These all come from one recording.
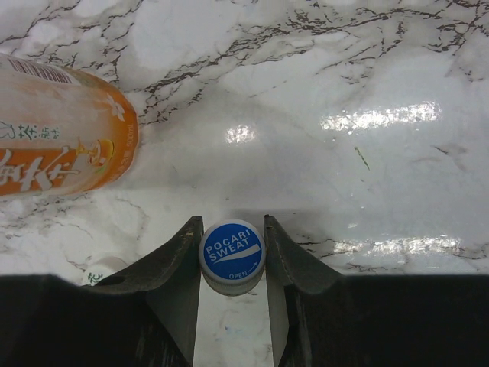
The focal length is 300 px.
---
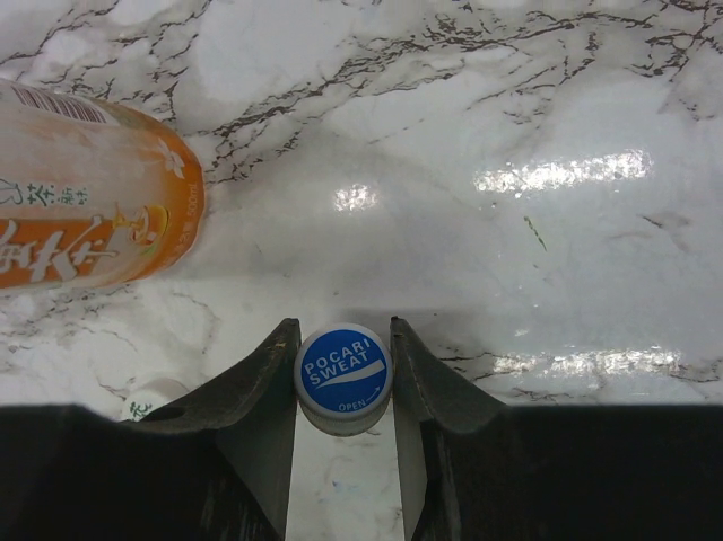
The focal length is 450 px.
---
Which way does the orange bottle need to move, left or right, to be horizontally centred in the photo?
right
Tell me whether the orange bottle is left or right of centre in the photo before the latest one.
left
